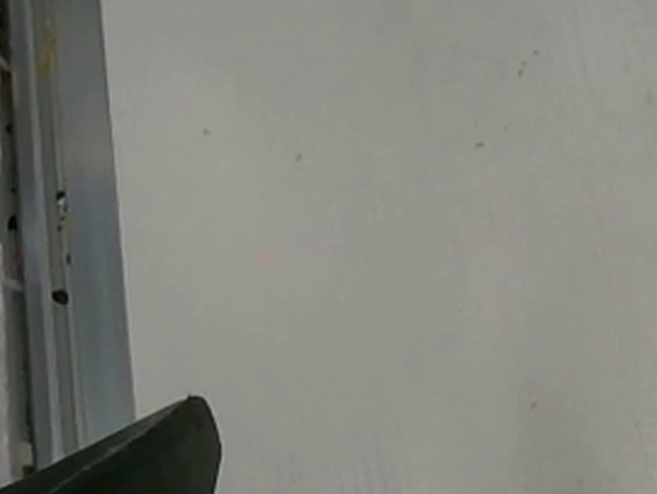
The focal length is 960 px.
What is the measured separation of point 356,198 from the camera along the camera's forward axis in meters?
0.344

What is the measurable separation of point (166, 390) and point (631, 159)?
0.585 ft

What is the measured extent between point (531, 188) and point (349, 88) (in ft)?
0.262

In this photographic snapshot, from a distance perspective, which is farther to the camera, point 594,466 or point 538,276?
point 538,276

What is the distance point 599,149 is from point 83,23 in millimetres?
213

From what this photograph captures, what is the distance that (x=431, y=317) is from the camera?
321 mm

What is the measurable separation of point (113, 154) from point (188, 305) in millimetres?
71

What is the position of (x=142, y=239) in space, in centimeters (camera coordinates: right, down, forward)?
(-6.5, -0.2, 36.2)

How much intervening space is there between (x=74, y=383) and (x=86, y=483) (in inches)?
9.84

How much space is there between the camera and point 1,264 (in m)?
0.372

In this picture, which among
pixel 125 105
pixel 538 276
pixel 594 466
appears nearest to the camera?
pixel 594 466

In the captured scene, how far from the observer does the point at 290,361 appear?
0.329 meters

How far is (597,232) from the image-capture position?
1.033 ft

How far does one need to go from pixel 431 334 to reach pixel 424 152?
68 mm

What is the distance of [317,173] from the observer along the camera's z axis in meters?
0.352

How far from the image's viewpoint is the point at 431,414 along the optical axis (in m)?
0.308

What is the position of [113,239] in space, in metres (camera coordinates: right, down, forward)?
(-0.076, -0.002, 0.367)

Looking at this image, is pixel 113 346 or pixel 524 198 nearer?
pixel 524 198

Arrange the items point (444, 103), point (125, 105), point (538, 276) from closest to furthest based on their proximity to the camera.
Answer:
point (538, 276) → point (444, 103) → point (125, 105)

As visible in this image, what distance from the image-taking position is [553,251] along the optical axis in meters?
0.317

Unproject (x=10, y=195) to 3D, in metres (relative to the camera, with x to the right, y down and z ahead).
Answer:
(-0.116, -0.018, 0.386)

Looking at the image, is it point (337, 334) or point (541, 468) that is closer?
point (541, 468)

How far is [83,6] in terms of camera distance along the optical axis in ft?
1.351
